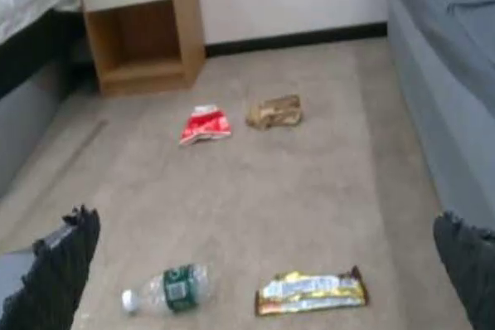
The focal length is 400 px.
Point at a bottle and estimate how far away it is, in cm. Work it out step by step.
Position in the image: (182, 288)
Edge pixels: (123, 304), (209, 282)
Apparent span = √((209 - 123)² + (304 - 282)²) = 89 px
Physical span ≈ 17.6 cm
Distance from the camera = focal length × physical span / apparent span = 400 × 17.6 / 89 = 79.1 cm
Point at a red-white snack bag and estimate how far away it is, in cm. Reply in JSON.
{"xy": [207, 123], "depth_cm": 132.2}
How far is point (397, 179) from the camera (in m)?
1.01
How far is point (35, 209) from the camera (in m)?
1.17
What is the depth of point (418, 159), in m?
1.05
